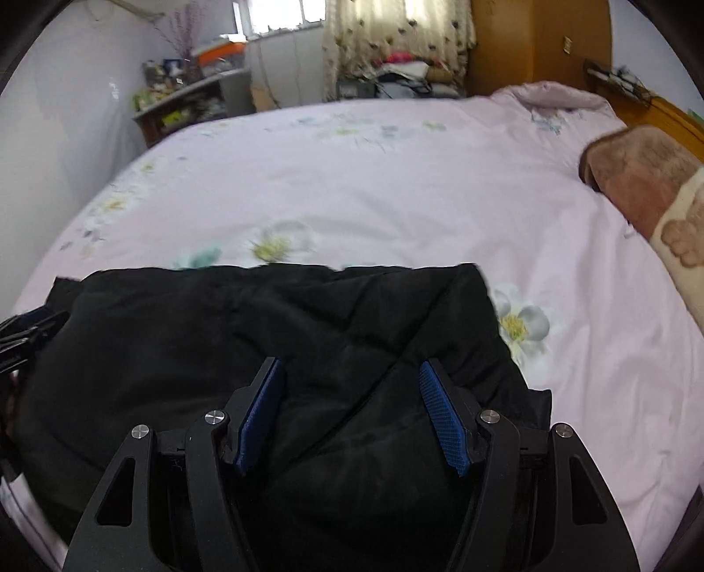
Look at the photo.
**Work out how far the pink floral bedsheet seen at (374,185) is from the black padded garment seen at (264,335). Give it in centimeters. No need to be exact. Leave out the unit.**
31

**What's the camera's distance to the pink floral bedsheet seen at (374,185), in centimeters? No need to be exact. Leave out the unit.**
37

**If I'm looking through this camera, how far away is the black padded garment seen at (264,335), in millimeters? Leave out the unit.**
134

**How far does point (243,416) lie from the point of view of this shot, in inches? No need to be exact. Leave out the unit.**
3

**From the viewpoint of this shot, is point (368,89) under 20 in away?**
Nope.

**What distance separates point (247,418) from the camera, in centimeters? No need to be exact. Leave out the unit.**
8

